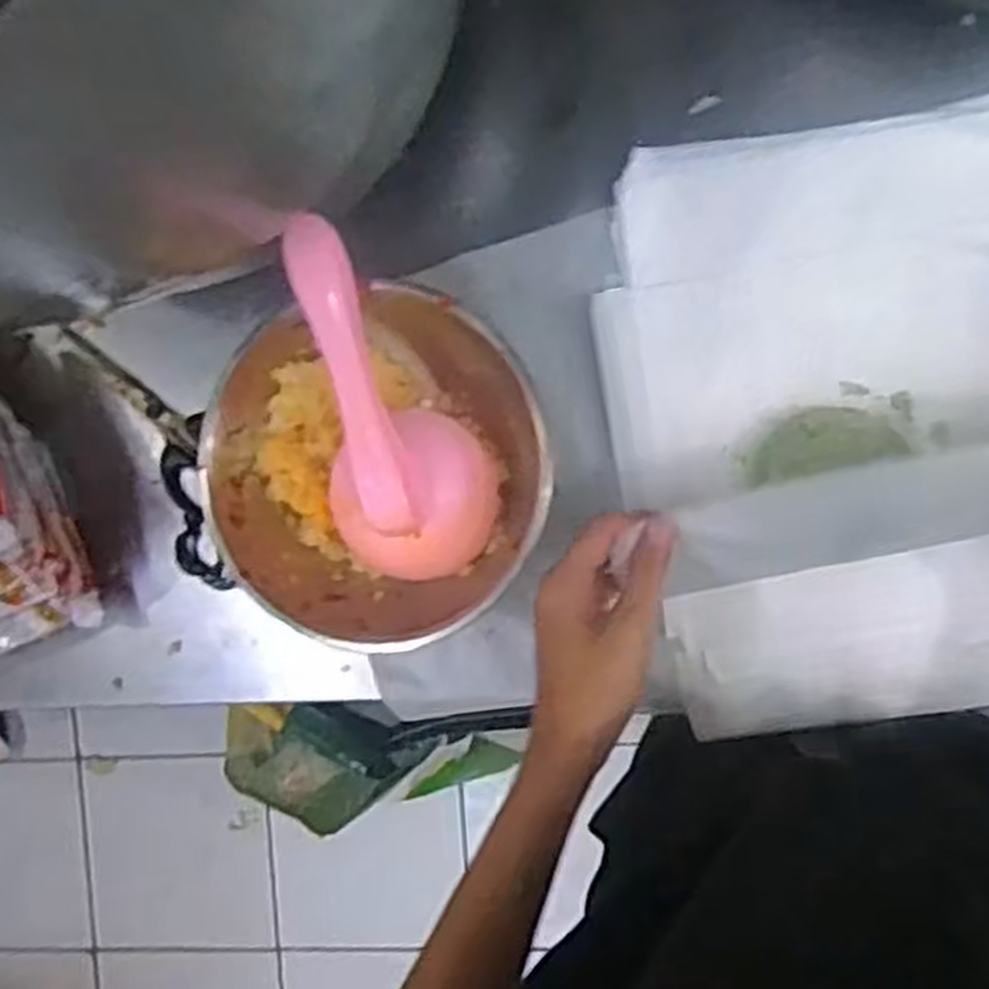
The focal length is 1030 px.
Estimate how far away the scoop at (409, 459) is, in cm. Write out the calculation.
Edges: (322, 216), (393, 579)
Real size: about 20.5 cm
Apparent size = sqrt((393 - 322)^2 + (579 - 216)^2) = 370 px
Distance from the camera = focal length * real size / apparent size = 1030 * 20.5 / 370 = 57.1 cm
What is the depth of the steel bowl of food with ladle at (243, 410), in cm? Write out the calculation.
Edges: (375, 282), (375, 654)
Real size: about 21.2 cm
Apparent size = 654 - 282 = 372 px
Distance from the camera = focal length * real size / apparent size = 1030 * 21.2 / 372 = 58.7 cm
